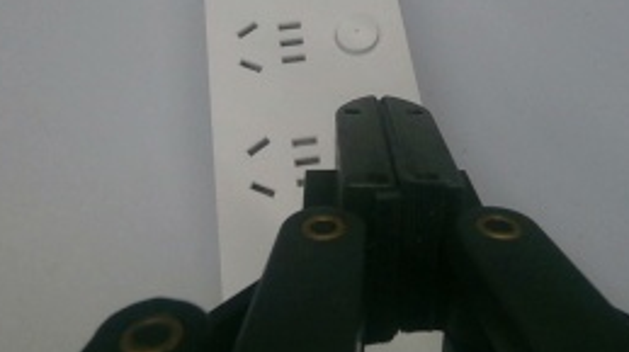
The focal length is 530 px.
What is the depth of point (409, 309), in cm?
7.7
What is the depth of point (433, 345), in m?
0.127
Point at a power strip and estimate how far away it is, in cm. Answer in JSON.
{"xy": [302, 15], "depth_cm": 17.8}
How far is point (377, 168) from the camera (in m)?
0.078
